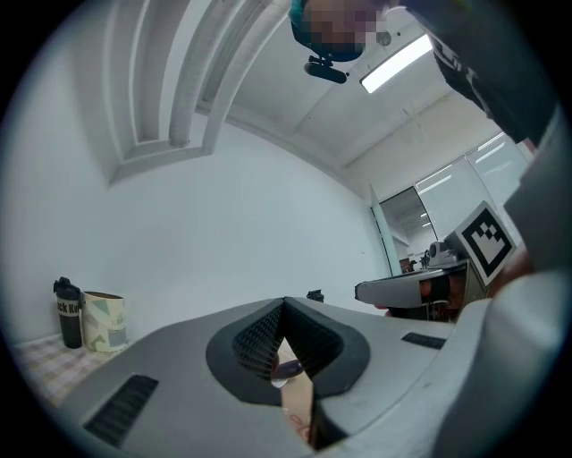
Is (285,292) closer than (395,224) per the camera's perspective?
Yes

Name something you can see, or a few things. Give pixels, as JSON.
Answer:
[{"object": "eggplant", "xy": [288, 366]}]

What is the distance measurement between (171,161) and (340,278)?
150.2cm

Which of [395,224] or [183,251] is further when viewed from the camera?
[395,224]

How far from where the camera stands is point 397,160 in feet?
6.96

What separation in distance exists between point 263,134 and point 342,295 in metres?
1.82

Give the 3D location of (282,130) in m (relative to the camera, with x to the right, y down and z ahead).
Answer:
(-0.045, -1.664, 1.975)

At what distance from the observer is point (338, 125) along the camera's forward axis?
205.1cm

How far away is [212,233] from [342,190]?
5.737ft

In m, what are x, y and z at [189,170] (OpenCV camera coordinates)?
(-0.591, -0.358, 0.685)

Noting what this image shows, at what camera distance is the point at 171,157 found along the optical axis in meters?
0.64

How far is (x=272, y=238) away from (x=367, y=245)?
1364 mm

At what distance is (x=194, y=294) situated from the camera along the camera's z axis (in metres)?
0.50

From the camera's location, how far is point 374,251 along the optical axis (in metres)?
1.64

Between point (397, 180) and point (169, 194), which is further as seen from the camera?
point (397, 180)

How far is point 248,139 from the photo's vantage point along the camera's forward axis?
1101mm

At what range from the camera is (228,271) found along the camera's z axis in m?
0.62

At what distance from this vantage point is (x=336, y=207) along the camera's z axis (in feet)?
4.82
